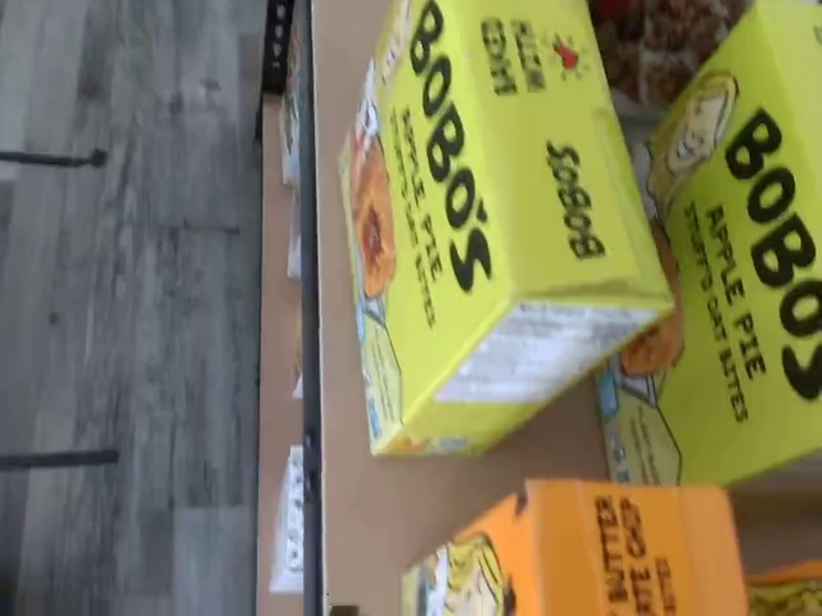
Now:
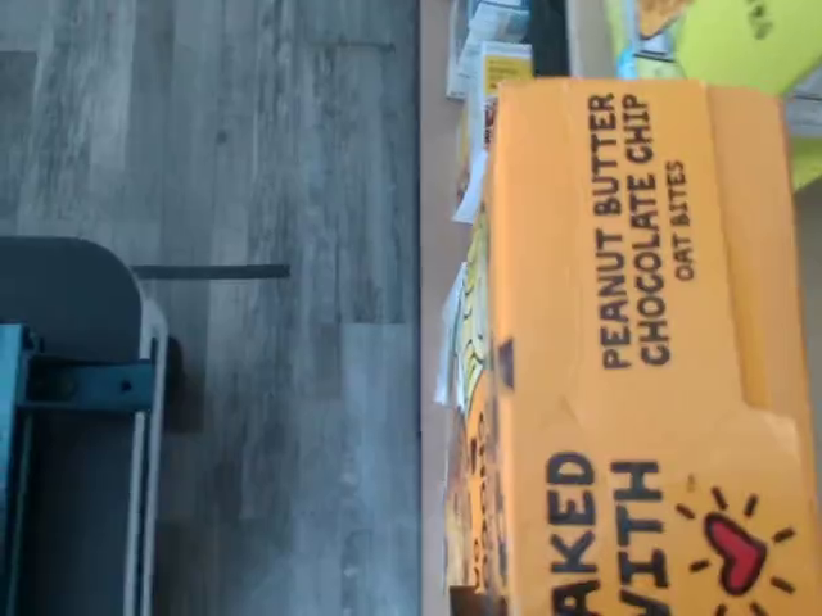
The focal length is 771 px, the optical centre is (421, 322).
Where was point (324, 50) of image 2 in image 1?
[167, 232]
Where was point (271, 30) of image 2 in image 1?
[113, 214]
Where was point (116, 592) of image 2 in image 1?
out of view
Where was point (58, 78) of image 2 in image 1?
out of view
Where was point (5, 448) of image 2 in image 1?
out of view
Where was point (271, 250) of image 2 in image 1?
[100, 434]
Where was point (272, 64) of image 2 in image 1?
[113, 246]
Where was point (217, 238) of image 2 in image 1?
[42, 422]
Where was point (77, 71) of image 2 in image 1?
out of view
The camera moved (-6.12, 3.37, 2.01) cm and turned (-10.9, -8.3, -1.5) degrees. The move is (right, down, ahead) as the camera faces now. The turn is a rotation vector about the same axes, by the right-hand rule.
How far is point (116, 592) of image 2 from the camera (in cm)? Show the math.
In image 1: out of view, so can't triangulate
Depth ≈ 61.8 cm
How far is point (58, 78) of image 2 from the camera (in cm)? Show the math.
In image 1: out of view, so can't triangulate
Depth ≈ 108.3 cm
